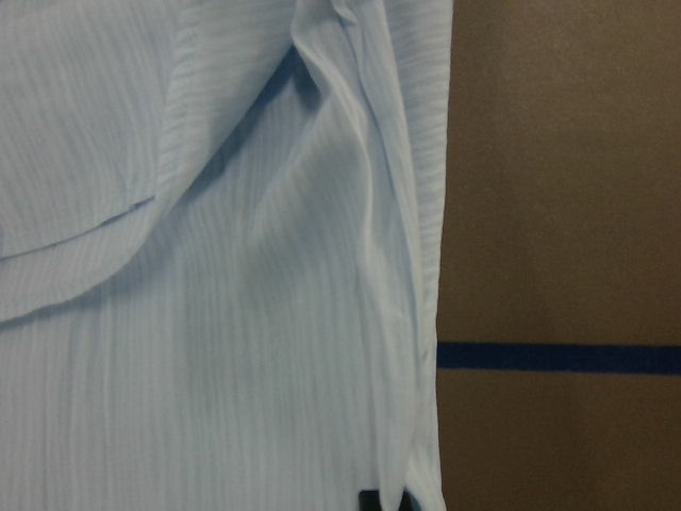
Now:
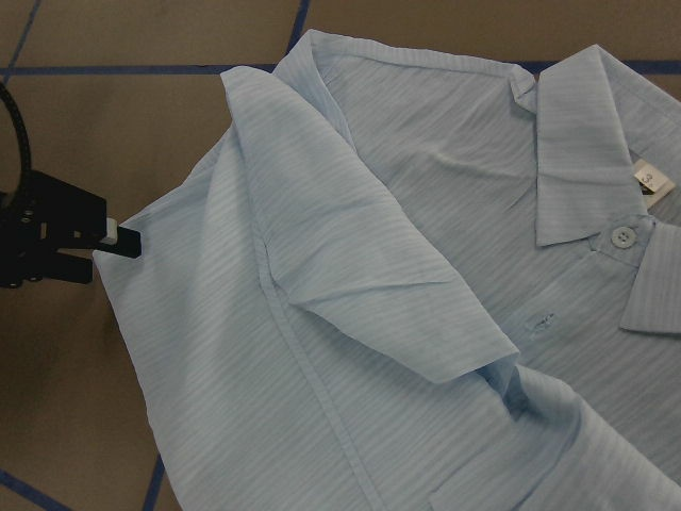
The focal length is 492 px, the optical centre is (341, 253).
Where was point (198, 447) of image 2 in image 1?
out of view
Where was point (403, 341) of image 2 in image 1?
out of view
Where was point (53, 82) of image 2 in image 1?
out of view
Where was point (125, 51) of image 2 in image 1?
out of view
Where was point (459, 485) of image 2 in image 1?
out of view
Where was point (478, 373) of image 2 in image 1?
out of view
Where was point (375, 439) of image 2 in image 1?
out of view
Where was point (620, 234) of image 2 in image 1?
out of view
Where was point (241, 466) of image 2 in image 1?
out of view
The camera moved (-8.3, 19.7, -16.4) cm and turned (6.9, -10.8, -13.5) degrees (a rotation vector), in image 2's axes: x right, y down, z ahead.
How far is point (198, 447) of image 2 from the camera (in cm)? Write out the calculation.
In image 1: out of view, so can't triangulate
Depth by eye ≈ 31.8 cm
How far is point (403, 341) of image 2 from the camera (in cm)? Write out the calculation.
In image 1: out of view, so can't triangulate
Depth by eye ≈ 27.2 cm
